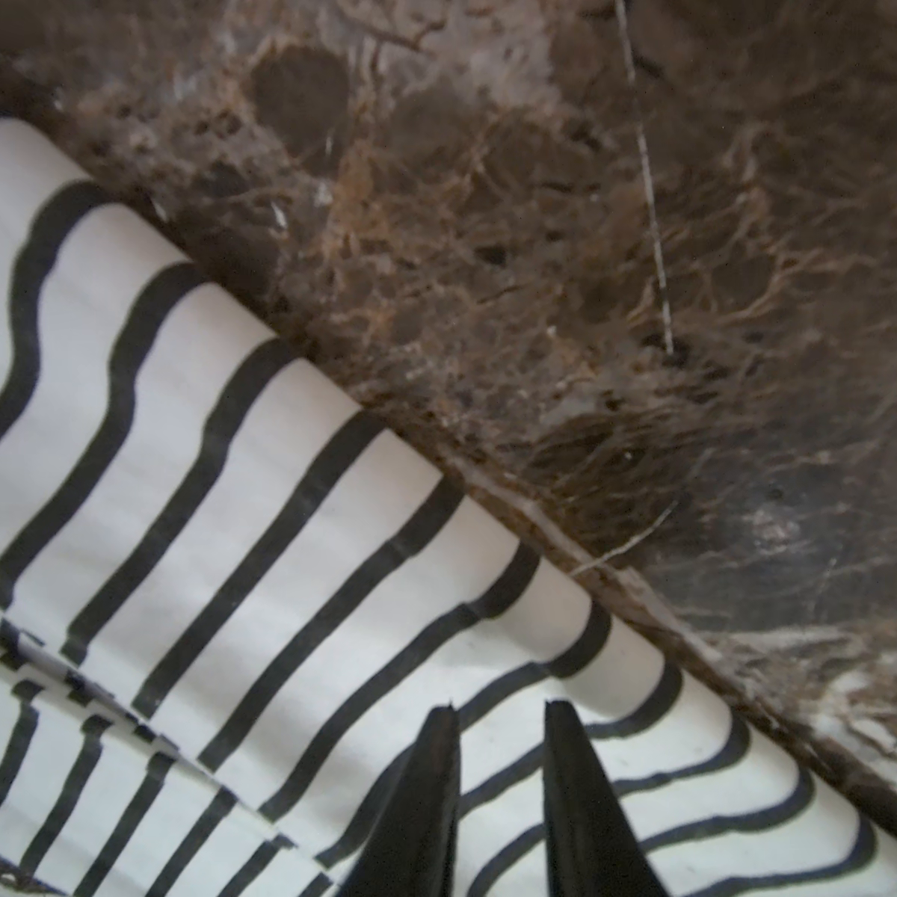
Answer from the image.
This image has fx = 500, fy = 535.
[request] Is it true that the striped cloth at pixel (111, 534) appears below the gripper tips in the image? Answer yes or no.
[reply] No.
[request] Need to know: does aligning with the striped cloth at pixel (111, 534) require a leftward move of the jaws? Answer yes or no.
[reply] yes
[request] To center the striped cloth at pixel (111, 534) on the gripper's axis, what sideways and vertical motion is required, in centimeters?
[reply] Move 7.6 centimeters to the left and 3.0 centimeters up.
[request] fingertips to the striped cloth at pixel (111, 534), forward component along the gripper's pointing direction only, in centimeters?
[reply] Close to 1.7 centimeters.
